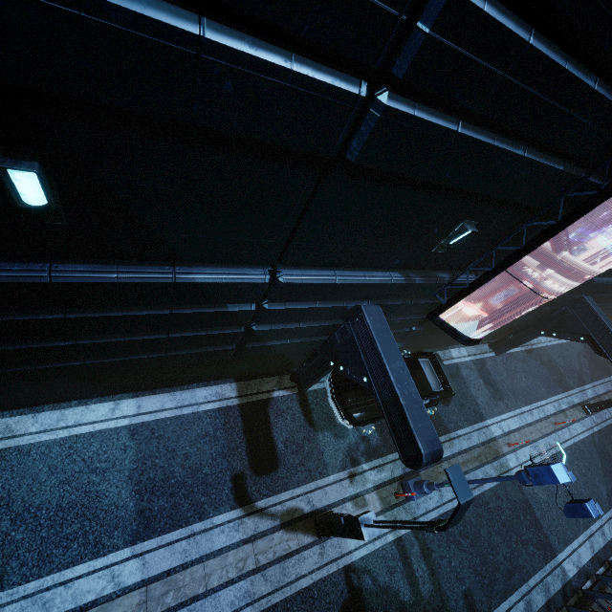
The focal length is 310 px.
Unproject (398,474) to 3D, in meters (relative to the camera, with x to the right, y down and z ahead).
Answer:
(3.27, 5.98, 10.84)

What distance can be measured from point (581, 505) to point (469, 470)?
6317 millimetres

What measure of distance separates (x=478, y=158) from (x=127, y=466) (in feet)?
33.1

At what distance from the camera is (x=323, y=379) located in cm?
1165

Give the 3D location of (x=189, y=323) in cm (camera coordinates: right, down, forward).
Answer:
(-225, 34, 593)

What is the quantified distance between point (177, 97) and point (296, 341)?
6486 millimetres

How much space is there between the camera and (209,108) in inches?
108

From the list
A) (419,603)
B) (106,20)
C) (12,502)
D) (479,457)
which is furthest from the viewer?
(479,457)

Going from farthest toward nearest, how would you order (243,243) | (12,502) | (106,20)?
(12,502) > (243,243) > (106,20)

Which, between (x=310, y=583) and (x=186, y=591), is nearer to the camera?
(x=186, y=591)

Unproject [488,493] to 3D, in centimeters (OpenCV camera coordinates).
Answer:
(706, 728, 1186)

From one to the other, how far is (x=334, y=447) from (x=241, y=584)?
4.36 meters

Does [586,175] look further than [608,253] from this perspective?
No

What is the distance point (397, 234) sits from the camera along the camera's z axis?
18.6ft

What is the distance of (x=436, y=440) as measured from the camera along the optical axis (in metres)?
6.18

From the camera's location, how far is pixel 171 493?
802cm

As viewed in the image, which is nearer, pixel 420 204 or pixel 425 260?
pixel 420 204

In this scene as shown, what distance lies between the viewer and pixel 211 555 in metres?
7.71

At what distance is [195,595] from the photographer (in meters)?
7.19

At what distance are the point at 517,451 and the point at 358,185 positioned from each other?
1518 cm

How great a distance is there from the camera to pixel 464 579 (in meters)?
9.82

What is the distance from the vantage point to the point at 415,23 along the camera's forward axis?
2.71 metres

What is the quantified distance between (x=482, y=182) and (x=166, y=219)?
15.2 ft
